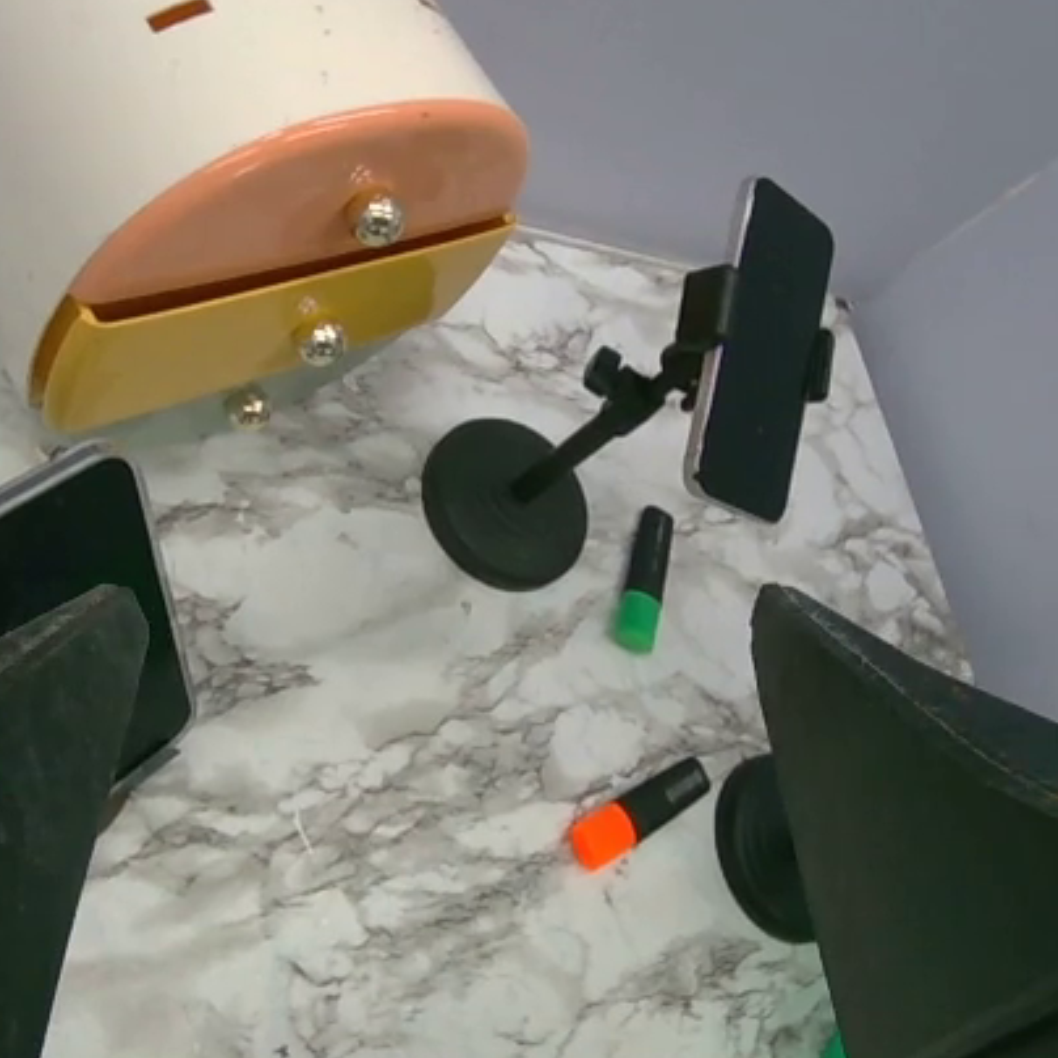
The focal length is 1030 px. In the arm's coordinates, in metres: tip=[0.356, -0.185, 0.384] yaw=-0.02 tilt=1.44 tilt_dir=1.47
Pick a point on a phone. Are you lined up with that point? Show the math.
Phone: pixel (760, 373)
Spot straight below the gripper: (19, 919)
Error right in the picture ≈ 0.224 m
Error up in the picture ≈ 0.211 m
Picture right, in the arm's axes = (cos(yaw), sin(yaw)) = (cos(-0.02), sin(-0.02)) = (1.000, -0.020)
Picture up, in the arm's axes = (-sin(yaw), cos(yaw)) = (0.020, 1.000)
Move = error right × picture right + error up × picture up = 0.224 × (1.000, -0.020) + 0.211 × (0.020, 1.000) = (0.228, 0.207) m
Goal = tip + move = (0.356, -0.185) + (0.228, 0.207) = (0.584, 0.022) m
Length of the move = √(0.228² + 0.207²) = 0.308 m
Lined up (within 0.02 m)? 0.308 ≥ 0.02, so no
